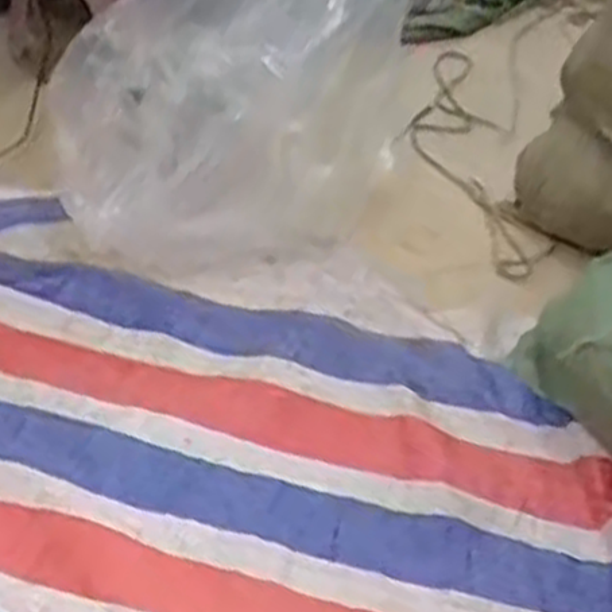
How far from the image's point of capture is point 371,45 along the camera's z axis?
4.210 feet

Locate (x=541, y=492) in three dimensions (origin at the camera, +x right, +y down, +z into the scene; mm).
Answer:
(231, 184, 1038)

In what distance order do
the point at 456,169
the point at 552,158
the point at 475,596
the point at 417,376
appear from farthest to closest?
the point at 456,169
the point at 552,158
the point at 417,376
the point at 475,596

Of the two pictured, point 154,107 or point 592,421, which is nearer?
point 592,421

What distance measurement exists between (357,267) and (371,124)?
0.202 meters

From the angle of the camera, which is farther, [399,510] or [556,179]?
[556,179]

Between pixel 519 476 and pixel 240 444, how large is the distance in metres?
0.284

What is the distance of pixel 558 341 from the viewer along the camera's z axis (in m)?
1.084

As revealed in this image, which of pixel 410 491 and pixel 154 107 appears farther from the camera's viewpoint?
pixel 154 107

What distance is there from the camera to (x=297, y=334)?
1168 mm

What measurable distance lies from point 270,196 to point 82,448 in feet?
1.269

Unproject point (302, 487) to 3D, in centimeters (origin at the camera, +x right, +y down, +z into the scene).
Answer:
(-0.3, 17.7, 103.1)

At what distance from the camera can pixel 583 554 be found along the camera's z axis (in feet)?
3.266

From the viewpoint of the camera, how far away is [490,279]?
52.02 inches

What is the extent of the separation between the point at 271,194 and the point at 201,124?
0.142 metres

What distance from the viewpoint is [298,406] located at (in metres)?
1.119

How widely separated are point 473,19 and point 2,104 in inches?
31.11

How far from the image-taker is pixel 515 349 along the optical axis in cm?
117.9

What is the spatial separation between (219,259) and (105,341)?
16.8 centimetres

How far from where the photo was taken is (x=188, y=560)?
97.4cm

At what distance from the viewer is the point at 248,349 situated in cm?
116.7

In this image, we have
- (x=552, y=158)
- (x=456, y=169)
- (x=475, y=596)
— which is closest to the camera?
(x=475, y=596)

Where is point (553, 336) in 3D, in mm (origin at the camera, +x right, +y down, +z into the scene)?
(253, 31, 1086)
